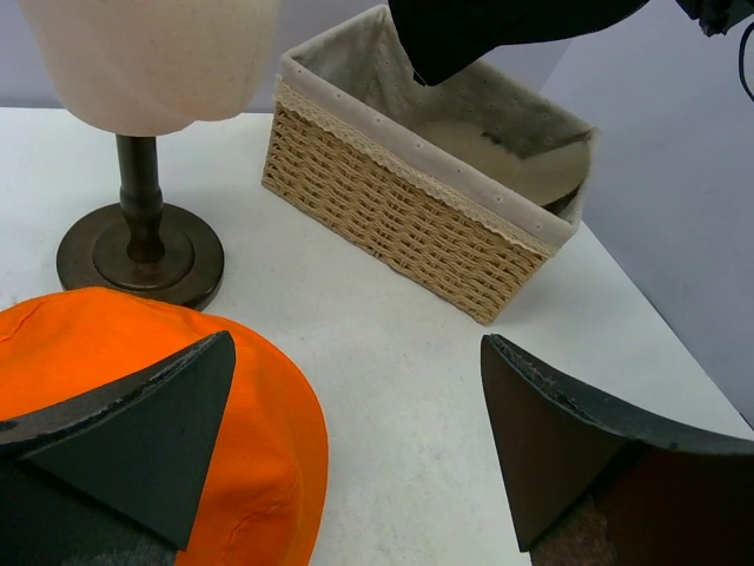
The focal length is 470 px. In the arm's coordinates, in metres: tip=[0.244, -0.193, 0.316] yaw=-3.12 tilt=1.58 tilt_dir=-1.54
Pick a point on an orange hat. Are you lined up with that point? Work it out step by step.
Orange hat: at (72, 342)
Spot straight below the gripper: (246, 536)
Offset right in the image ≈ -0.097 m
Offset up in the image ≈ 0.011 m
Image right, in the arm's axes = (cos(yaw), sin(yaw)) = (cos(-3.12), sin(-3.12)) = (-1.000, -0.022)
Image up, in the arm's axes = (-sin(yaw), cos(yaw)) = (0.022, -1.000)
Move = offset right · image right + offset up · image up = -0.097 · (-1.000, -0.022) + 0.011 · (0.022, -1.000) = (0.097, -0.009) m
Target = tip + move = (0.244, -0.193) + (0.097, -0.009) = (0.341, -0.202) m
Distance to move = √(0.097² + (-0.009)²) = 0.097 m
Lined up (within 0.02 m)? 0.097 ≥ 0.02, so no
